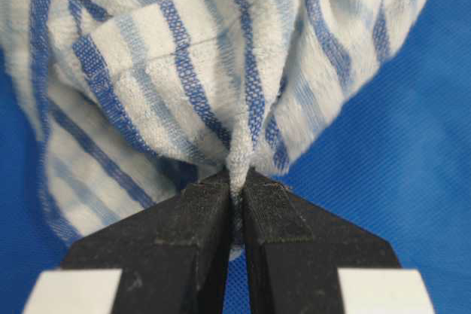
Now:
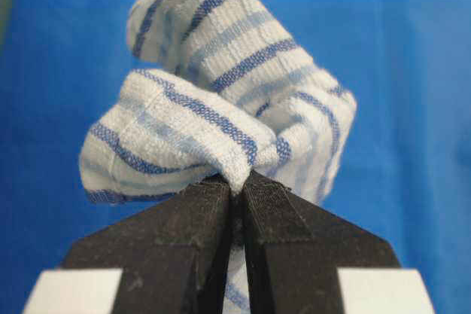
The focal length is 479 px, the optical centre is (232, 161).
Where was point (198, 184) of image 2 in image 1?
moved
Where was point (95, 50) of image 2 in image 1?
out of view
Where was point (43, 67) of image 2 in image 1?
out of view
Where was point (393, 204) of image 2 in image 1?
out of view
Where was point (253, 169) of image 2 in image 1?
moved
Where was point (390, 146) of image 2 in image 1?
out of view
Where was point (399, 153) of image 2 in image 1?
out of view
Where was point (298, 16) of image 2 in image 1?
out of view
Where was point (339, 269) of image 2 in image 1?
on the gripper
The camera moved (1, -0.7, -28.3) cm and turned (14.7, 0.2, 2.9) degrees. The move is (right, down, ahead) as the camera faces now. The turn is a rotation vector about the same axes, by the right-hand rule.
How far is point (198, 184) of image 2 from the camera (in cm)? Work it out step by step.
In image 1: it moved, so can't triangulate
Estimated depth ≈ 14.0 cm
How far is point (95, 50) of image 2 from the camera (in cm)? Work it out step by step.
In image 1: out of view, so can't triangulate
Estimated depth ≈ 52.4 cm
